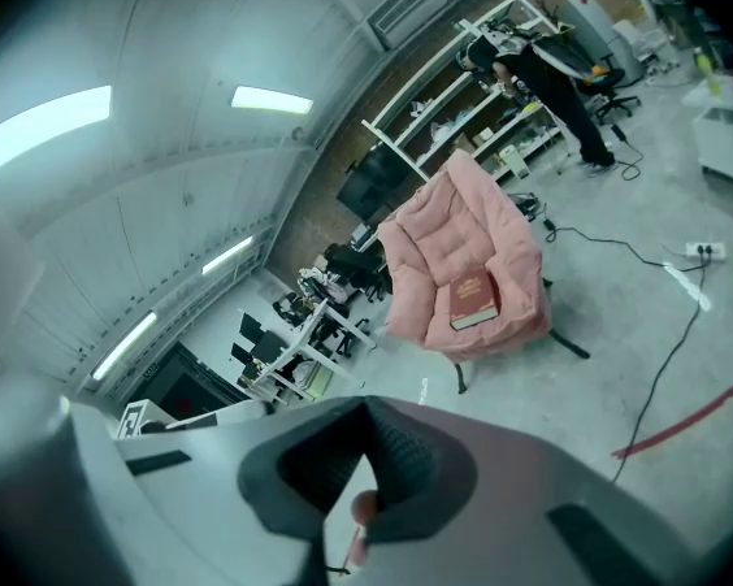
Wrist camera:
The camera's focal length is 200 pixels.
Not the pixel distance, the real one: how far is pixel (282,317) from pixel (202,248) in meters?
2.5

Give the depth of pixel (282,317) relative to the camera. Report lengths in meters.
4.7

Between pixel (455,221) and pixel (211,406), what's closest to the camera?
pixel (455,221)

In terms of depth, which comes first from the camera: pixel (407,221) or pixel (343,243)?
pixel (407,221)

Relative to the camera, is pixel (311,173) nearer than pixel (202,248)? True or false?
false

